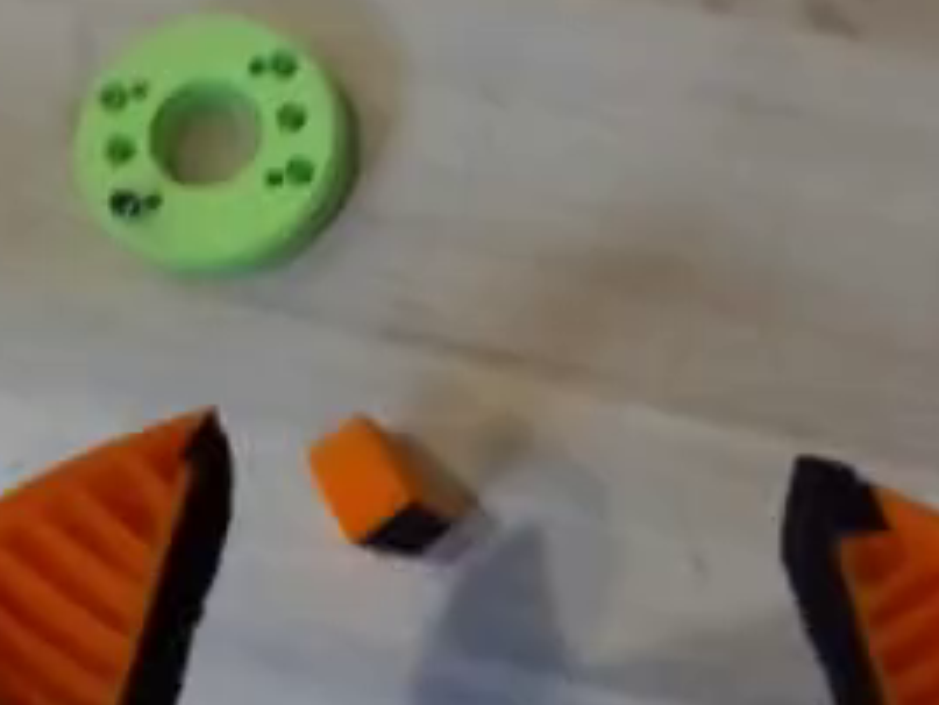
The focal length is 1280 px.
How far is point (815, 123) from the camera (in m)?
0.411
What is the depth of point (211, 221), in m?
0.405
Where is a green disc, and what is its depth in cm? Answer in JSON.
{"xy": [218, 68], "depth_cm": 41.5}
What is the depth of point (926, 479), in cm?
38.6
